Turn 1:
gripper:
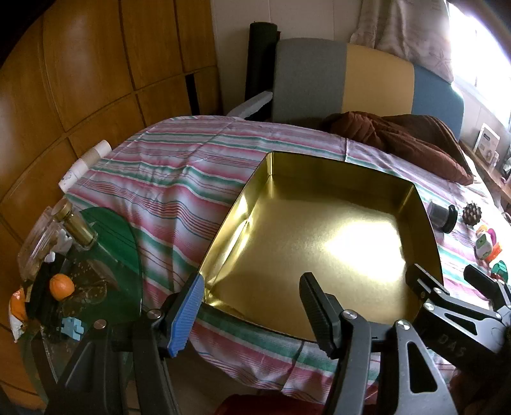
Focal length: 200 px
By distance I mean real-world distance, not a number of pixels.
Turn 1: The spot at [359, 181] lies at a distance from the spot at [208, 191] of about 27.6 centimetres.
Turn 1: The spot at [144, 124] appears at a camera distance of 77.9 centimetres.
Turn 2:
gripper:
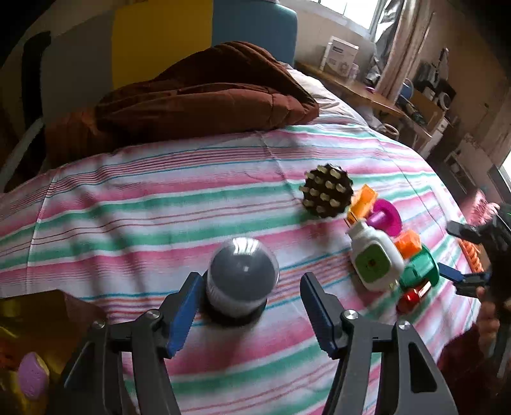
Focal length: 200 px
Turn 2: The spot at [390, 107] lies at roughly 75.3 centimetres from the camera.
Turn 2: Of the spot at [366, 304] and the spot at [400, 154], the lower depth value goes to the spot at [366, 304].
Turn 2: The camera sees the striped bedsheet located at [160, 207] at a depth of 19.6 centimetres.
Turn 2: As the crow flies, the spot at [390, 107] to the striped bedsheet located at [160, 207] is 122.9 centimetres.
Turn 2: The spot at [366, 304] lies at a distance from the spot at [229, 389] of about 16.1 centimetres.
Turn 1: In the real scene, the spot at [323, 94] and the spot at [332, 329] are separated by 106.8 centimetres, point to point.
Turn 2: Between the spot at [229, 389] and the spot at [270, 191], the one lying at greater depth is the spot at [270, 191].
